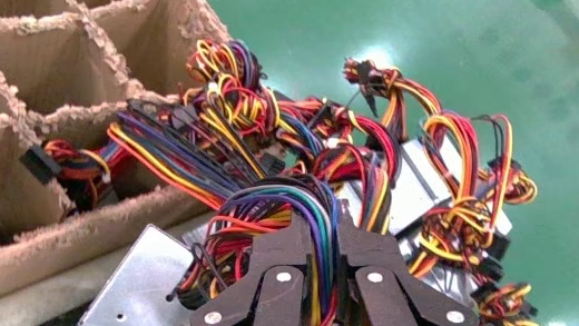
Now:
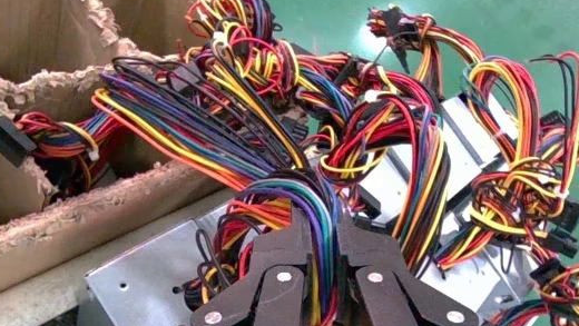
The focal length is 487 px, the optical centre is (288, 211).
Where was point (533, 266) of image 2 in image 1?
[474, 287]
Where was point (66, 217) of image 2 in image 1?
[82, 228]
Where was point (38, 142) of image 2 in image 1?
[62, 166]
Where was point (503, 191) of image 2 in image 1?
[446, 224]
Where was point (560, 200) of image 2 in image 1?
[489, 234]
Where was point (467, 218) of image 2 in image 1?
[417, 245]
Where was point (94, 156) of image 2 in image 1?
[106, 179]
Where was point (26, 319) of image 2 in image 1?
[40, 313]
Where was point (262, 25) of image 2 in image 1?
[250, 75]
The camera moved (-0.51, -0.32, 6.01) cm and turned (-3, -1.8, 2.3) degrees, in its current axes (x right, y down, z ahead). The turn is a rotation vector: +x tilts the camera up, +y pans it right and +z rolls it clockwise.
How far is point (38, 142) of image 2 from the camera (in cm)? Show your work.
Match in image 1: (62, 166)
Lens distortion: small
Corrected for the turn = (62, 166) rotated by (3, 1.8, -2.3) degrees = (77, 150)
Shift in x = 77 - 38 = 39 px
Pixels from centre = 77 - 288 = -211 px
Depth = (focal length * move right - pixels from centre * move ahead) / shift = (487 * (-0.51) - (-211) * 6.01) / 39 = (-248.37 - (-1268.11)) / 39 = 1019.74 / 39 = 26.1 cm
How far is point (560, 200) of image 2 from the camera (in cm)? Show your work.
Match in image 1: (489, 234)
Lens distortion: small
Corrected for the turn = (489, 234) rotated by (3, 1.8, -2.3) degrees = (507, 200)
Shift in x = 507 - 560 = -53 px
Pixels from centre = 507 - 288 = 219 px
Depth = (focal length * move right - pixels from centre * move ahead) / shift = (487 * (-0.51) - 219 * 6.01) / (-53) = (-248.37 - 1316.19) / (-53) = -1564.56 / (-53) = 29.5 cm
